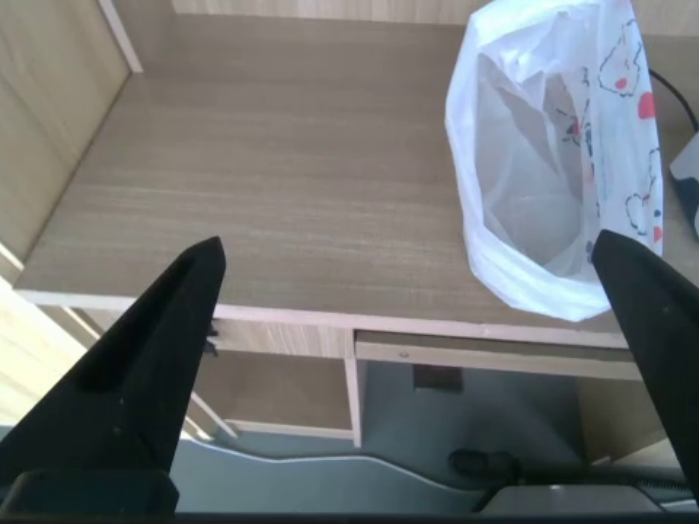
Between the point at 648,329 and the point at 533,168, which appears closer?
the point at 648,329

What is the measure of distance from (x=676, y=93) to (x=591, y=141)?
0.745 feet

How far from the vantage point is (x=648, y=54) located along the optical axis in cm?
64.6

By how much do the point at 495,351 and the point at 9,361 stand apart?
0.625m

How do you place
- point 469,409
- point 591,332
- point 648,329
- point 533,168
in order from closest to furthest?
point 648,329
point 591,332
point 533,168
point 469,409

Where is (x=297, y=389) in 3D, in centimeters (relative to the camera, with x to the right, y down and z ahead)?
(-10.5, 25.8, 98.1)

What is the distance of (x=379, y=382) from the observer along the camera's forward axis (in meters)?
1.117

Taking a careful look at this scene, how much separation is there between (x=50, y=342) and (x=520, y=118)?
60.5 cm

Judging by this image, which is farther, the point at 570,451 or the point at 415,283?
the point at 570,451

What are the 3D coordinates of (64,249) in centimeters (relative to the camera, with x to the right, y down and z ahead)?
(-27.4, -1.1, 47.4)

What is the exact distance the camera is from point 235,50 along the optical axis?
655 millimetres

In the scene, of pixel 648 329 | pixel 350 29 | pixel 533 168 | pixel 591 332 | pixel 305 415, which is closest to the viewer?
pixel 648 329

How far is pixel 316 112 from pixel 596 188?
0.318m

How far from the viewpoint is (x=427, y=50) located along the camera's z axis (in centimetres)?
65.3

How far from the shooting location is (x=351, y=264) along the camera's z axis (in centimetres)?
45.9

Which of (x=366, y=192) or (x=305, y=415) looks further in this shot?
(x=305, y=415)

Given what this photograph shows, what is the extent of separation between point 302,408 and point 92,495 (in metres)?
0.937

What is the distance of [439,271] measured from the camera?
17.86 inches

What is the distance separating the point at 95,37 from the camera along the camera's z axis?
1.813 feet

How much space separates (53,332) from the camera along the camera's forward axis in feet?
1.826

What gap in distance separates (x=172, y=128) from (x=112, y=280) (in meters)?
0.205

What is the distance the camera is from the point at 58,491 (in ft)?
0.212

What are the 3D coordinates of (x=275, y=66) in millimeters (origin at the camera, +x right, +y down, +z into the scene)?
(-95, -251, 633)
